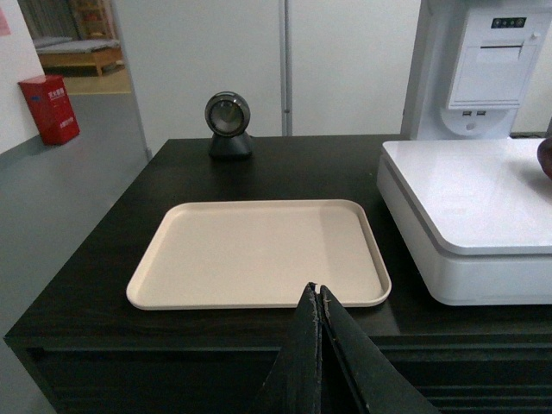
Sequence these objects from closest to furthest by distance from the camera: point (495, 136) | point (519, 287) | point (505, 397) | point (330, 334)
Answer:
1. point (330, 334)
2. point (519, 287)
3. point (505, 397)
4. point (495, 136)

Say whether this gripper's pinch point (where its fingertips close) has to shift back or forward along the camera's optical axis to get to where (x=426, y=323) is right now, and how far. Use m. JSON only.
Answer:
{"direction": "forward", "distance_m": 0.259}

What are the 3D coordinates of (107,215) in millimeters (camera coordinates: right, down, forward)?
(-289, -1, 562)

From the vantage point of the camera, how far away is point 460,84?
0.551 m

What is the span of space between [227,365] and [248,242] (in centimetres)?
17.1

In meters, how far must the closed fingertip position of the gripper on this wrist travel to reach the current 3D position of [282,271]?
0.339

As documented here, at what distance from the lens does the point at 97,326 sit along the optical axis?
1.213 ft

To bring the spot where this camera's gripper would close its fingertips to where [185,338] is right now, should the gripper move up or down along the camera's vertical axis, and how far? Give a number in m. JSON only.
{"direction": "down", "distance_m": 0.105}

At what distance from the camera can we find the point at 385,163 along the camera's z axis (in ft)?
1.754

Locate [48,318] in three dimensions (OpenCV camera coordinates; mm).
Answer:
(-261, 114, 380)

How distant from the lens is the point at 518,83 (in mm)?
553

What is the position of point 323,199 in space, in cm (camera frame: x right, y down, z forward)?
(6.2, -2.6, 55.7)

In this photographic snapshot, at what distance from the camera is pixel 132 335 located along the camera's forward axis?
14.19 inches

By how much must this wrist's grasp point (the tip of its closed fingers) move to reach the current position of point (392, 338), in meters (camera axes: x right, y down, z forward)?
(0.100, 0.102, 0.250)

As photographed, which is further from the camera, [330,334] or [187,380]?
[187,380]

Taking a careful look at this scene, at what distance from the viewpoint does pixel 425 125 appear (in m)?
0.629

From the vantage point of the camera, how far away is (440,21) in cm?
54.3

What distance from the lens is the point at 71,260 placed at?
46.4cm

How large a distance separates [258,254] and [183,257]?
10.0 cm

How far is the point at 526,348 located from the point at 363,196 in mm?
312

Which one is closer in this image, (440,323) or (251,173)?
(440,323)

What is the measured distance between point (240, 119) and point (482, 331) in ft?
1.850

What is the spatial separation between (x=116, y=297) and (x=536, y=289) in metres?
0.453

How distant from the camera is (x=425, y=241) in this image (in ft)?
1.240

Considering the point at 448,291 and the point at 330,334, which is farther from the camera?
the point at 448,291

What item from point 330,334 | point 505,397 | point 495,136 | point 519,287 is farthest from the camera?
point 495,136

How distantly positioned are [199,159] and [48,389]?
18.93 inches
